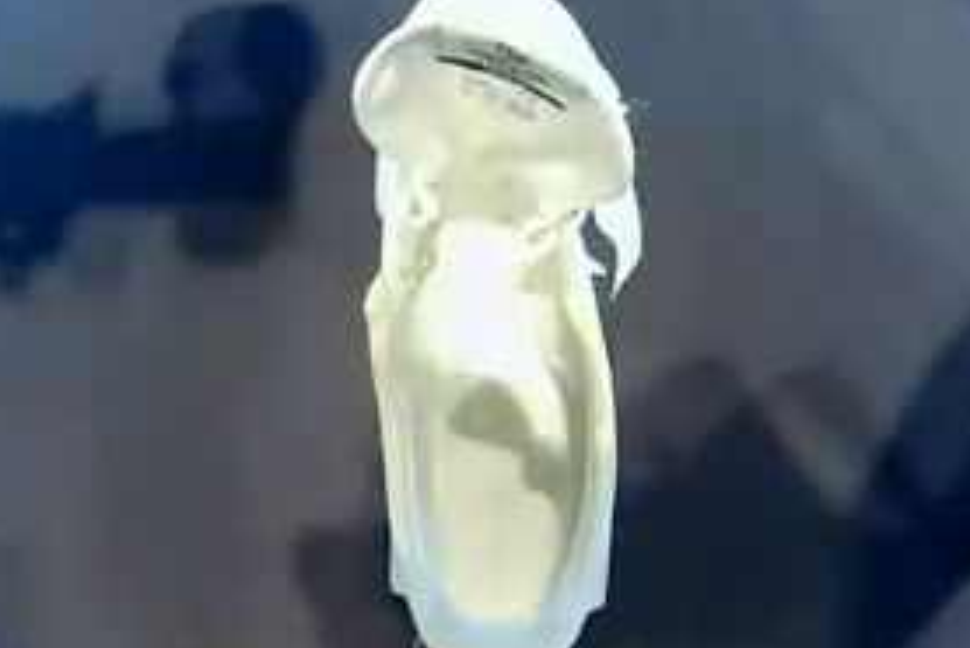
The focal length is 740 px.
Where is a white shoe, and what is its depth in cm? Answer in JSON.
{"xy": [488, 106], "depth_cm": 19.0}
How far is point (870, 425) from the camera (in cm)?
31.1
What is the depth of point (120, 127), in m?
0.347
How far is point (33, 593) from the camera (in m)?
0.331
